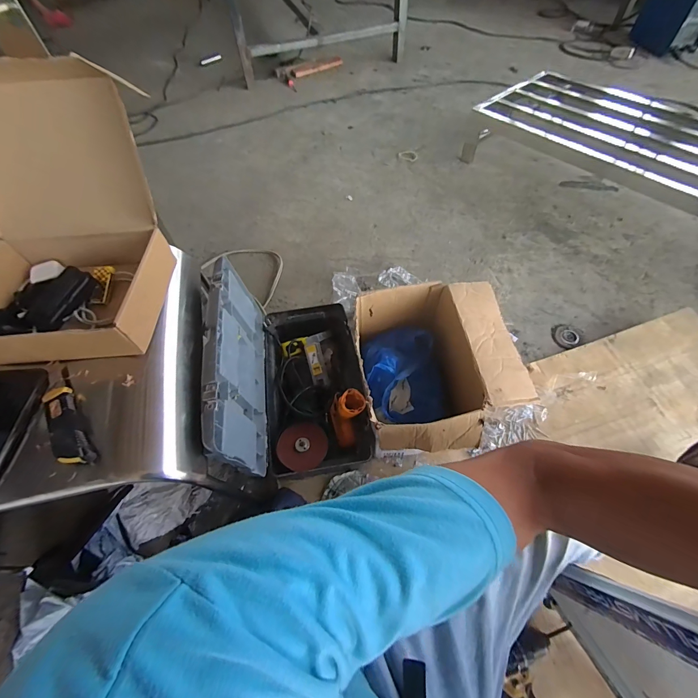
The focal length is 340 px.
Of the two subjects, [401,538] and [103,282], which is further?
[103,282]

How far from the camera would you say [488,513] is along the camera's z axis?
0.205 m

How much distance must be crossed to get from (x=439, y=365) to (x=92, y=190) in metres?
0.786

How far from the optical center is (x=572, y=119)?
1518 millimetres

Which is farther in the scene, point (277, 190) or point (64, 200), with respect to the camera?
point (277, 190)

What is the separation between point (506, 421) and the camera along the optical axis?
841 millimetres

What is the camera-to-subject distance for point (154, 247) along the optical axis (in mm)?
534

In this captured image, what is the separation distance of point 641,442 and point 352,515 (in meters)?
0.915

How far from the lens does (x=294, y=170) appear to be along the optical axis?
1.465 metres

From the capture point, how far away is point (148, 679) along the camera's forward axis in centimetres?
12.0

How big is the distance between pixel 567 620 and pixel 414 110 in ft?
6.579

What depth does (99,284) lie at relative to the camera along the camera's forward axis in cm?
56.5

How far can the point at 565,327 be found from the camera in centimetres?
98.2

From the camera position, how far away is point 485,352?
0.680 metres

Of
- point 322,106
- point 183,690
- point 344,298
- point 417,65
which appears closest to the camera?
point 183,690

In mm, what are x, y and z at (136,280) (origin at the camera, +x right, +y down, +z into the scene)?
(-310, -100, 495)

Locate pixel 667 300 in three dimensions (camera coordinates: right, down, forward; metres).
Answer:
(0.948, -0.144, 1.011)

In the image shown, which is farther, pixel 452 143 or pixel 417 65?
pixel 417 65

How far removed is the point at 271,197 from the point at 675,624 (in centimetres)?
149.3

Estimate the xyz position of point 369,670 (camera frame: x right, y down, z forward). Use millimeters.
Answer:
(22, 350, 370)

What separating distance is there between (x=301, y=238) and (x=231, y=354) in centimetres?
73.8

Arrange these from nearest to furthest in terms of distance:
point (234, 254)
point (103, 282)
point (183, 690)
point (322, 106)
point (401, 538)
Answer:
point (183, 690)
point (401, 538)
point (103, 282)
point (234, 254)
point (322, 106)

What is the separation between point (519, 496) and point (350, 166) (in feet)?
5.052
